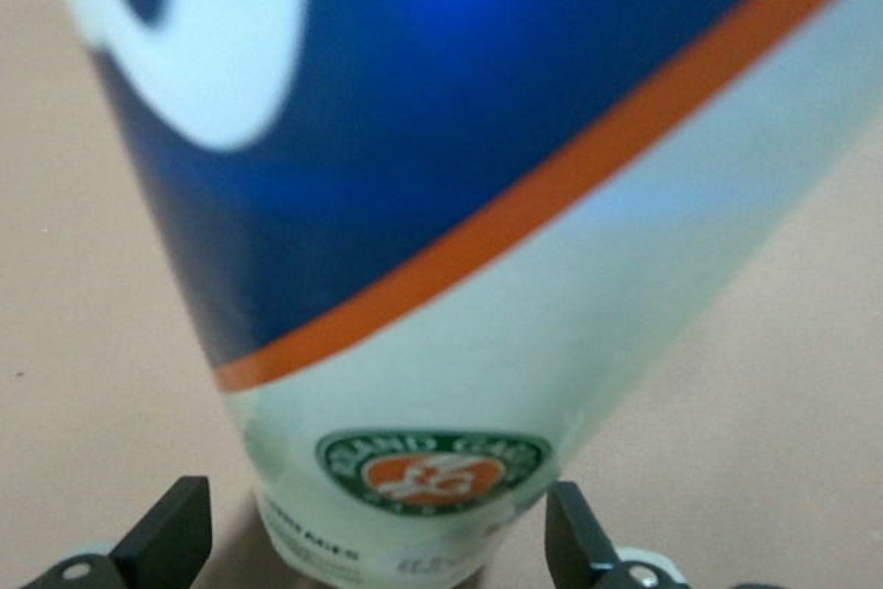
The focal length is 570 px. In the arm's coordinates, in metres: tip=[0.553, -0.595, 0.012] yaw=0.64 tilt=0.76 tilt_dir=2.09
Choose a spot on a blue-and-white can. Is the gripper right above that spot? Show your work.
Blue-and-white can: pixel (443, 240)
Spot straight below the gripper: (380, 522)
Offset right in the image ~ 0.005 m
Offset up in the image ~ 0.014 m
Image right, in the arm's axes = (cos(yaw), sin(yaw)) = (cos(0.64), sin(0.64)) = (0.802, 0.597)
Image up, in the arm's axes = (-sin(yaw), cos(yaw)) = (-0.597, 0.802)
Move = offset right * image right + offset up * image up = 0.005 * (0.802, 0.597) + 0.014 * (-0.597, 0.802) = (-0.004, 0.014) m
Goal = tip + move = (0.553, -0.595) + (-0.004, 0.014) = (0.549, -0.581) m
Distance to move = sqrt((-0.004)**2 + 0.014**2) = 0.015 m
Lined up (within 0.02 m)? 0.015 < 0.02, so yes
